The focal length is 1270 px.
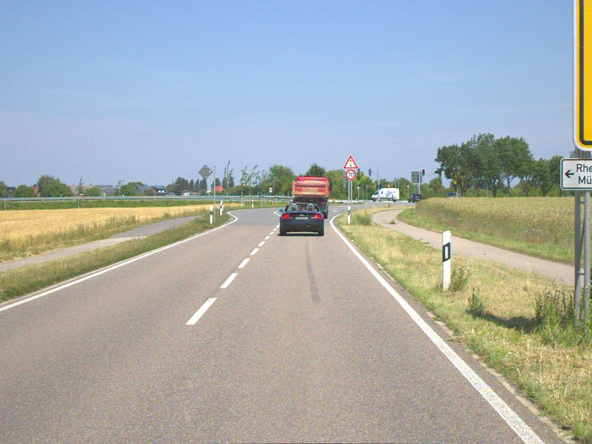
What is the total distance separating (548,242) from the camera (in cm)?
4316

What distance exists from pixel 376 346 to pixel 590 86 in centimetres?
348

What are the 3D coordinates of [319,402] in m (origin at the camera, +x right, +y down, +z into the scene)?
(0.18, 1.35, 9.59)

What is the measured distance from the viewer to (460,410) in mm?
9282

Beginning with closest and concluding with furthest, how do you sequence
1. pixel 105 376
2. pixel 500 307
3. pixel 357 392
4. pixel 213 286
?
pixel 357 392 < pixel 105 376 < pixel 500 307 < pixel 213 286

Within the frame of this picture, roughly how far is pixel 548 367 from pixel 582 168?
3.11 m

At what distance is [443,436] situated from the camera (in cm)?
828

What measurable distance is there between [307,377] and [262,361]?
1177 millimetres

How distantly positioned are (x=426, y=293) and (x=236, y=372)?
890 cm

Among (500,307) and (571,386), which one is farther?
(500,307)

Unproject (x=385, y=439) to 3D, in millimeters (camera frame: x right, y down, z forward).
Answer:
(581, 1400, 8201)

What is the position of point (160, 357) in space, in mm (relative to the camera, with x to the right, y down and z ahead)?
(-1303, 1296, 12206)

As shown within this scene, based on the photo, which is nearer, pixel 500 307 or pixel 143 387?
pixel 143 387

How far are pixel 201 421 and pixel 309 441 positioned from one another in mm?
1054

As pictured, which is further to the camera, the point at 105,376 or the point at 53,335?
the point at 53,335

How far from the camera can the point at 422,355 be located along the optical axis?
12416 millimetres

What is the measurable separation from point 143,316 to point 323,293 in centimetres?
441

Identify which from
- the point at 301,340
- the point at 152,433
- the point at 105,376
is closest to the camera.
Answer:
the point at 152,433

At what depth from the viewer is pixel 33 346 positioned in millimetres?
13252

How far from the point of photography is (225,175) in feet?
231

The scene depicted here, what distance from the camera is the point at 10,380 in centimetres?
1073

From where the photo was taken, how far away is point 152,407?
30.6ft

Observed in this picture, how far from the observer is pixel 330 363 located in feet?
38.6
